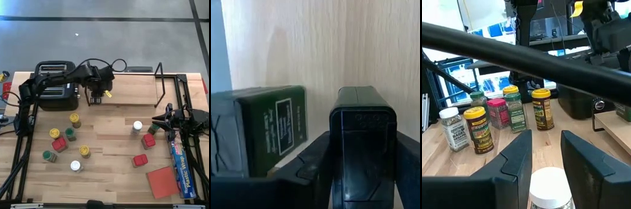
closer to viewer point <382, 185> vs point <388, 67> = point <382, 185>
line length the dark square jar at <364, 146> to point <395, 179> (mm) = 25
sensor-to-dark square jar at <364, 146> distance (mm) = 86
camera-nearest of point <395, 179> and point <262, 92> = point <395, 179>
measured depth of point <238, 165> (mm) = 133
